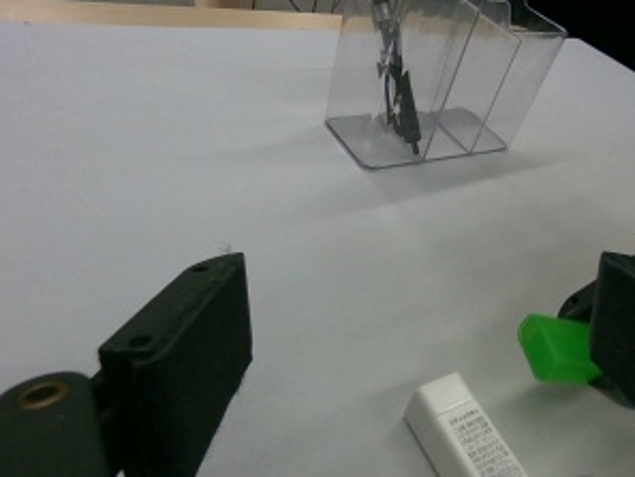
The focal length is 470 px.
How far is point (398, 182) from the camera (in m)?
0.277
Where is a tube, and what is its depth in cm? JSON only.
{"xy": [471, 443], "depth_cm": 14.6}
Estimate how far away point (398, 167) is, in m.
0.290
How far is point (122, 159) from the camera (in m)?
0.231
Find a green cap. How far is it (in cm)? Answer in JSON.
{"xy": [556, 345], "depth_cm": 15.6}
